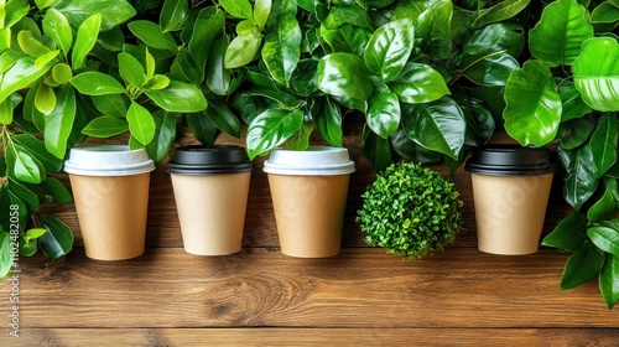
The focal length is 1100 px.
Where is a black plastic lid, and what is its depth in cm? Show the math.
Position in the image: (510, 161)
Opposite edges: (467, 160), (556, 162)
Apparent size = sqrt((556 - 467)^2 + (162 - 160)^2) = 89 px
Real size: about 8.5 cm
Distance from the camera = focal length * real size / apparent size = 1100 * 8.5 / 89 = 105.1 cm
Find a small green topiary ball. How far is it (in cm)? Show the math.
Position in the image: (410, 211)
Opposite edges: (359, 210), (459, 213)
Apparent size = sqrt((459 - 359)^2 + (213 - 210)^2) = 100 px
Real size: about 9.5 cm
Distance from the camera = focal length * real size / apparent size = 1100 * 9.5 / 100 = 104.5 cm
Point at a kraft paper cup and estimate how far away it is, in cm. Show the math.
Position in the image: (110, 198)
Opposite edges: (105, 146), (118, 259)
Apparent size = sqrt((118 - 105)^2 + (259 - 146)^2) = 114 px
Real size: about 11.0 cm
Distance from the camera = focal length * real size / apparent size = 1100 * 11.0 / 114 = 106.1 cm
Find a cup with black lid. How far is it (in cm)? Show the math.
Position in the image: (211, 196)
Opposite edges: (208, 145), (213, 254)
Apparent size = sqrt((213 - 208)^2 + (254 - 145)^2) = 109 px
Real size: about 10.6 cm
Distance from the camera = focal length * real size / apparent size = 1100 * 10.6 / 109 = 107.0 cm
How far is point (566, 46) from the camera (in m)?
1.03
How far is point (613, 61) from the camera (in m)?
0.98
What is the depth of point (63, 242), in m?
1.11
